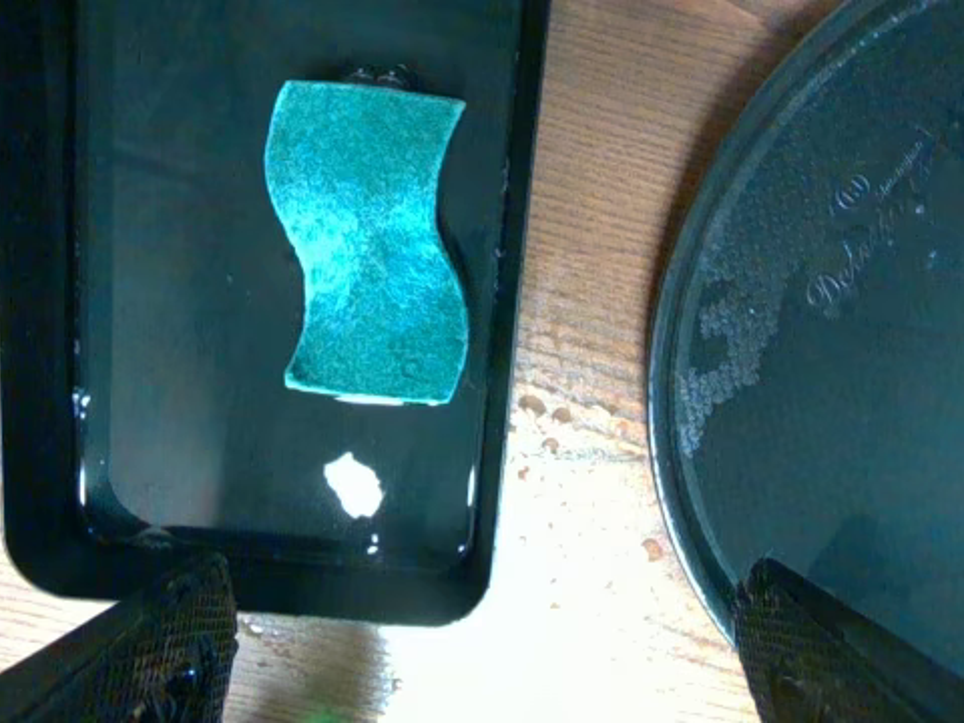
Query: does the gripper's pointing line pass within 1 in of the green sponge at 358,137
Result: no
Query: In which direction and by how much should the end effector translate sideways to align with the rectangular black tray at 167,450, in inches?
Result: left by 5
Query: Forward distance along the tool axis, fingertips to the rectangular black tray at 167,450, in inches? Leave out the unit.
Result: 6
